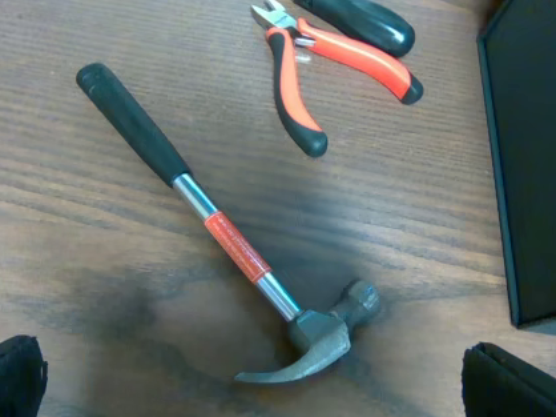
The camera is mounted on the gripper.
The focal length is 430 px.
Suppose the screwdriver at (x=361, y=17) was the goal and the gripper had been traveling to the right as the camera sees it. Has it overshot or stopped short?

Stopped short

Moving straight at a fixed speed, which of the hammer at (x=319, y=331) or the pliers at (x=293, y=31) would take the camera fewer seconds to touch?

The hammer

